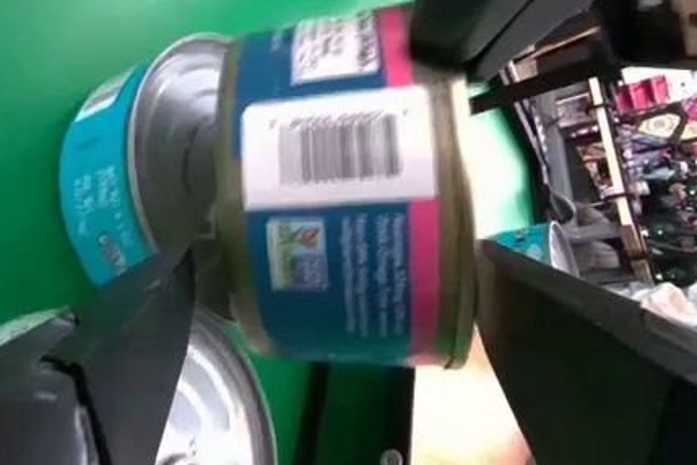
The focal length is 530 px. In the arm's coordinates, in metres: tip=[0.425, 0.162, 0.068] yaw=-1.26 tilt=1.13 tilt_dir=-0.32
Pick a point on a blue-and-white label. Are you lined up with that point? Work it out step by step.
Blue-and-white label: pixel (98, 202)
Where the gripper would land if lowered straight down: (132, 309)
Gap right in the picture ≈ -0.027 m
Gap up in the picture ≈ 0.018 m
Picture right, in the arm's axes = (cos(yaw), sin(yaw)) = (cos(-1.26), sin(-1.26)) = (0.306, -0.952)
Picture up, in the arm's axes = (-sin(yaw), cos(yaw)) = (0.952, 0.306)
Move = gap right × picture right + gap up × picture up = -0.027 × (0.306, -0.952) + 0.018 × (0.952, 0.306) = (0.009, 0.031) m
New position = tip + move = (0.425, 0.162) + (0.009, 0.031) = (0.434, 0.193) m
Length of the move = √(0.009² + 0.031²) = 0.032 m
Lined up (within 0.02 m)? 0.032 ≥ 0.02, so no
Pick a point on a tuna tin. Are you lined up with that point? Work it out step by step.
Tuna tin: pixel (346, 215)
Where the gripper would land if lowered straight down: (132, 309)
Gap right in the picture ≈ -0.017 m, after correcting for the viewing angle (in raw pixels, the point is right of the landing spot)
Gap up in the picture ≈ 0.002 m
Picture right, in the arm's axes = (cos(yaw), sin(yaw)) = (cos(-1.26), sin(-1.26)) = (0.306, -0.952)
Picture up, in the arm's axes = (-sin(yaw), cos(yaw)) = (0.952, 0.306)
Move = gap right × picture right + gap up × picture up = -0.017 × (0.306, -0.952) + 0.002 × (0.952, 0.306) = (-0.003, 0.017) m
New position = tip + move = (0.425, 0.162) + (-0.003, 0.017) = (0.422, 0.179) m
Length of the move = √((-0.003)² + 0.017²) = 0.017 m
Lined up (within 0.02 m)? 0.017 < 0.02, so yes
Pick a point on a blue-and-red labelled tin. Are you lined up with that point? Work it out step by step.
Blue-and-red labelled tin: pixel (541, 239)
Where the gripper would land if lowered straight down: (132, 309)
Gap right in the picture ≈ 0.208 m
Gap up in the picture ≈ 0.063 m
Picture right, in the arm's axes = (cos(yaw), sin(yaw)) = (cos(-1.26), sin(-1.26)) = (0.306, -0.952)
Picture up, in the arm's axes = (-sin(yaw), cos(yaw)) = (0.952, 0.306)
Move = gap right × picture right + gap up × picture up = 0.208 × (0.306, -0.952) + 0.063 × (0.952, 0.306) = (0.124, -0.179) m
New position = tip + move = (0.425, 0.162) + (0.124, -0.179) = (0.549, -0.017) m
Length of the move = √(0.124² + (-0.179)²) = 0.218 m
Lined up (within 0.02 m)? 0.218 ≥ 0.02, so no
